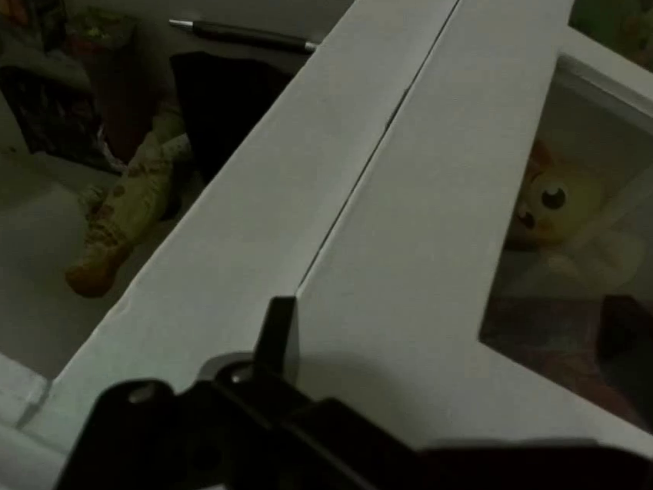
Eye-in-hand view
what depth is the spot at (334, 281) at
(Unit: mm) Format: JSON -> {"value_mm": 179}
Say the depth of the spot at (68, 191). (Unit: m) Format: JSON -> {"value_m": 0.599}
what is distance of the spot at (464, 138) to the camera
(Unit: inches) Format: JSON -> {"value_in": 8.9}
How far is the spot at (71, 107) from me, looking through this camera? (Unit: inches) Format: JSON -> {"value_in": 20.8}
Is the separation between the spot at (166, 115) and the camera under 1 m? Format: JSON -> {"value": true}
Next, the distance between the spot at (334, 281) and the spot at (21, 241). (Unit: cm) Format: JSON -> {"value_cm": 48.7}
